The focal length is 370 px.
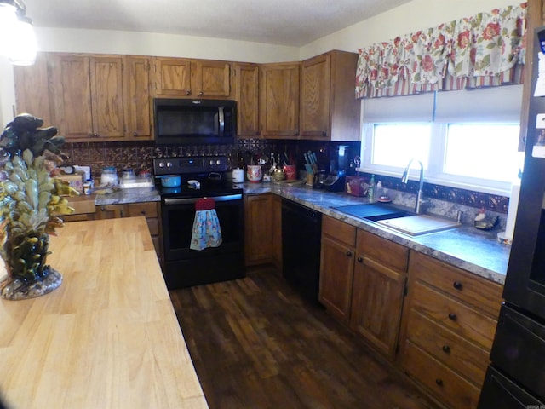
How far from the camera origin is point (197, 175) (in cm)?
373

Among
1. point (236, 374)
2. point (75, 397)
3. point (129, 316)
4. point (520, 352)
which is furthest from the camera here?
point (236, 374)

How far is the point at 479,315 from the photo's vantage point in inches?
63.7

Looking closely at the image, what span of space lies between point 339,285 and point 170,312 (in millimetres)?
1667

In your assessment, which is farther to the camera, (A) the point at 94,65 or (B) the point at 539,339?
(A) the point at 94,65

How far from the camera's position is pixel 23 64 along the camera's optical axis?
4.81ft

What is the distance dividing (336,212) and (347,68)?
128 cm

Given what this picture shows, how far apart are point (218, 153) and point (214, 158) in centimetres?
21

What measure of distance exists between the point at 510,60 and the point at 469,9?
523 mm

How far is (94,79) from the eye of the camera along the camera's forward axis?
3.20 m

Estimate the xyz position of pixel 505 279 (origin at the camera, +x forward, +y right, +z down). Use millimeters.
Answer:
(1421, 896, 287)

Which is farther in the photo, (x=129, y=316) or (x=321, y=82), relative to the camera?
(x=321, y=82)

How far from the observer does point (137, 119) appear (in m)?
3.35

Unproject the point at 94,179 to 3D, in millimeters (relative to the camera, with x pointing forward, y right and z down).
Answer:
(3494, -1688, -238)

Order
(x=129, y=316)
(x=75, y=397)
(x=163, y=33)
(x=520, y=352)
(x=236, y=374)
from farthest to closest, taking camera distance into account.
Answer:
(x=163, y=33) > (x=236, y=374) > (x=520, y=352) > (x=129, y=316) > (x=75, y=397)

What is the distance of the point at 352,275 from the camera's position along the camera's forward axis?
245 centimetres

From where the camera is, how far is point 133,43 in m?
3.47

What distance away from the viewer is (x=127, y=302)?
122 cm

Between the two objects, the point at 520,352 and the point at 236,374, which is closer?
the point at 520,352

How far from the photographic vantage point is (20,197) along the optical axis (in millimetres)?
1171

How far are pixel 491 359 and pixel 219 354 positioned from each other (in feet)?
5.02

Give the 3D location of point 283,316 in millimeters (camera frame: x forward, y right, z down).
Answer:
(2826, 81, 857)

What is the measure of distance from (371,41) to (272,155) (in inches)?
62.9
